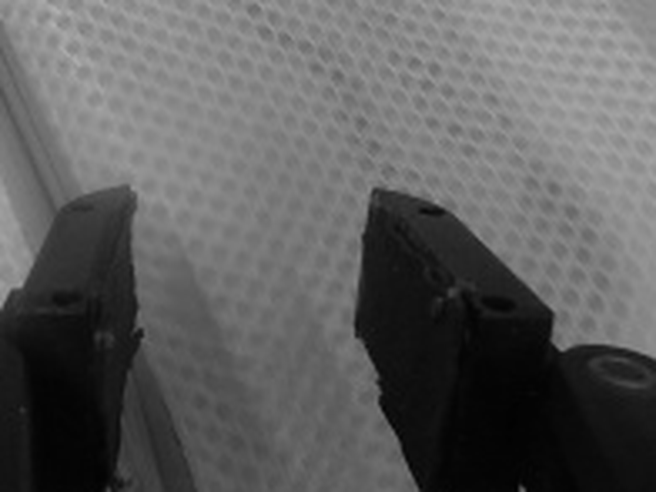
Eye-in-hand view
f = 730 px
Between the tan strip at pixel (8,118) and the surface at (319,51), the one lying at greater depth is the surface at (319,51).
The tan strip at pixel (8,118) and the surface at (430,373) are 9 cm apart.
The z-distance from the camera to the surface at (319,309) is 12 cm.
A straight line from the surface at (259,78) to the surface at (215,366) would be 6 cm long.
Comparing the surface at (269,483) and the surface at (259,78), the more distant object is the surface at (259,78).
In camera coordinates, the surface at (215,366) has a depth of 11 cm.
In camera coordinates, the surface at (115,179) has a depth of 12 cm.
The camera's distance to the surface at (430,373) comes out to 8 cm.
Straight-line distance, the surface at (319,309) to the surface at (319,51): 6 cm.
